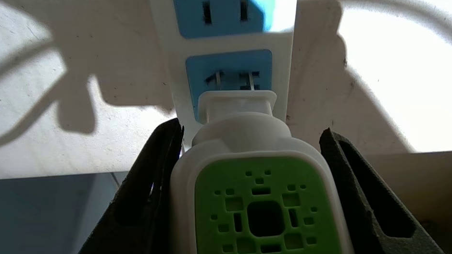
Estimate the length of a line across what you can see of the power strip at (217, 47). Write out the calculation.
True size ≈ 5.0 cm
Endpoints: (166, 60), (293, 30)
Size in the image = √((293 − 166)² + (60 − 30)²) = 130 px
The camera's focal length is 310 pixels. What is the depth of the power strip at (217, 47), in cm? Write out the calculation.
Depth = focal length × true size / size in the image = 310 × 5.0 / 130 = 11.9 cm
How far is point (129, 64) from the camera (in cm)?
14.5
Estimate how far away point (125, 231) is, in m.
0.077
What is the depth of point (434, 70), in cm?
16.3
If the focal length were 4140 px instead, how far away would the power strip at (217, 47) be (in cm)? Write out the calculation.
Depth = focal length × true size / size in the image = 4140 × 5.0 / 130 = 159.2 cm
